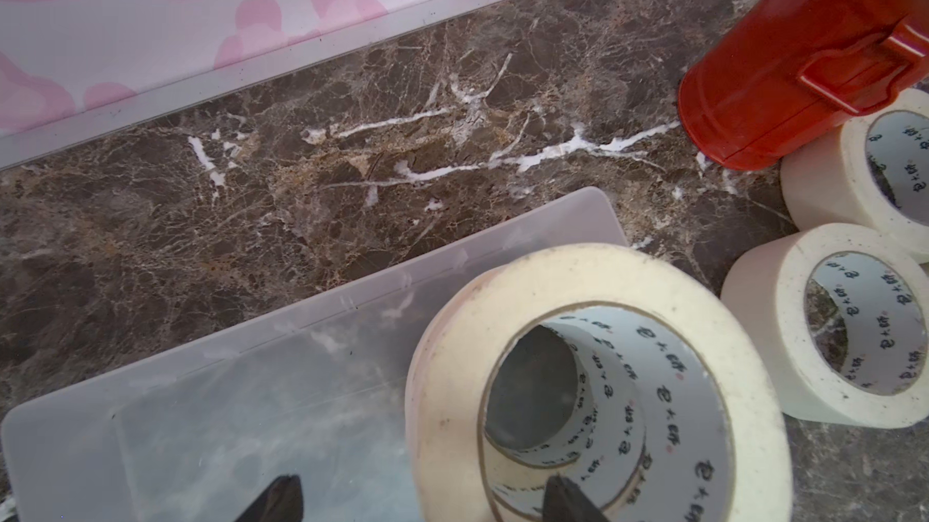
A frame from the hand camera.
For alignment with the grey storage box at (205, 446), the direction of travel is left.
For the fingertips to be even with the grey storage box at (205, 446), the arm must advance 0.072m.
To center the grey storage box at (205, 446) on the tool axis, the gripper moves 0.119m left and 0.065m down.
